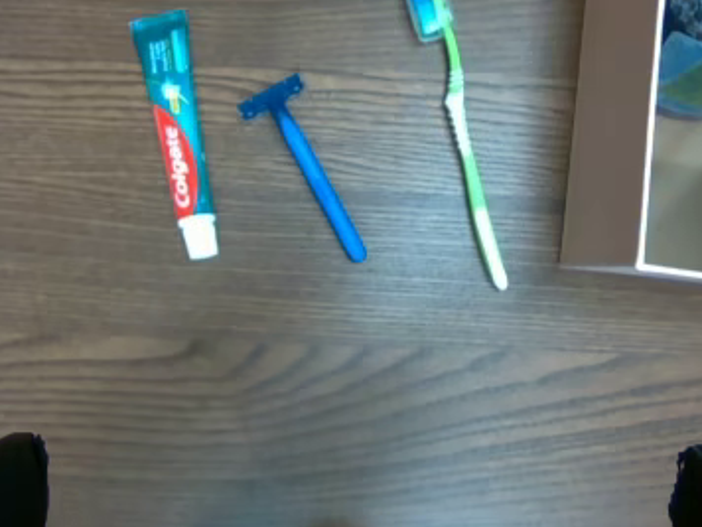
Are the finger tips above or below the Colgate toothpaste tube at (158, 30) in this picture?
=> The finger tips appear below the Colgate toothpaste tube at (158, 30) in the picture.
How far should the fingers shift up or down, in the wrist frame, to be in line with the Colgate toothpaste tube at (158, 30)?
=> 1.8 centimeters up relative to the gripper axis.
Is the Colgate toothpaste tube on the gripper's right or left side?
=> Left for the Colgate toothpaste tube.
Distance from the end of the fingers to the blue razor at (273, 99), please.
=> It measures 30.0 centimeters.
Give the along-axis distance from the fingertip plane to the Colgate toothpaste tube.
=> Still 31.7 centimeters.
